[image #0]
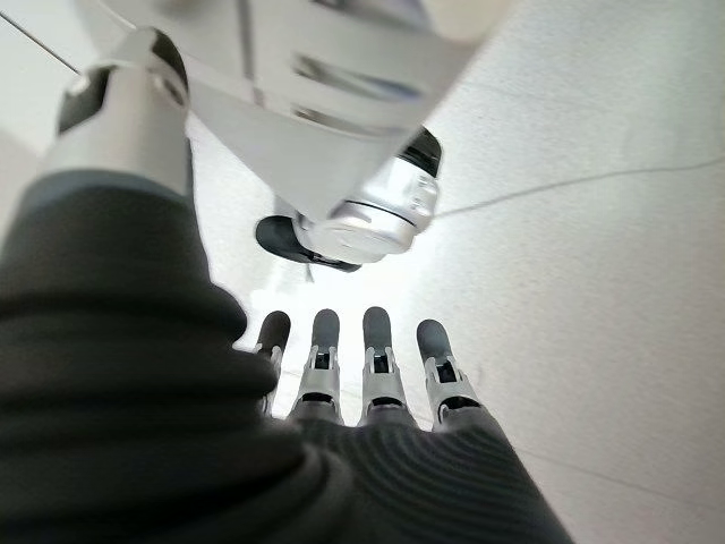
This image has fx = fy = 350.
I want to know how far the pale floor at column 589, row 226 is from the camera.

Approximately 61.5cm.

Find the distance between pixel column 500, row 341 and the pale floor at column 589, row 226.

Close to 25.0cm.

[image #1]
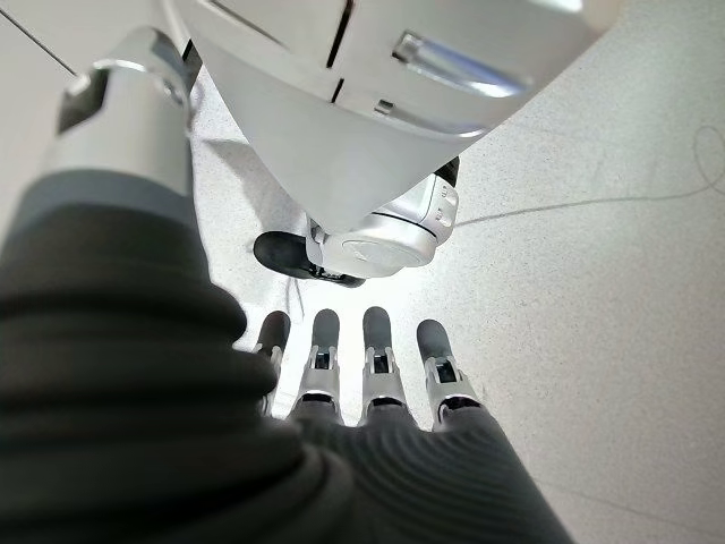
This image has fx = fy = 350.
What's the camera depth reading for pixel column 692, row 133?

Its depth is about 65.4cm.

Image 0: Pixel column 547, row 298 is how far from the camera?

Somewhere near 60.3cm.

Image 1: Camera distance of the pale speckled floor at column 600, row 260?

About 61.8cm from the camera.

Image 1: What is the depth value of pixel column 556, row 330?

Roughly 59.3cm from the viewpoint.

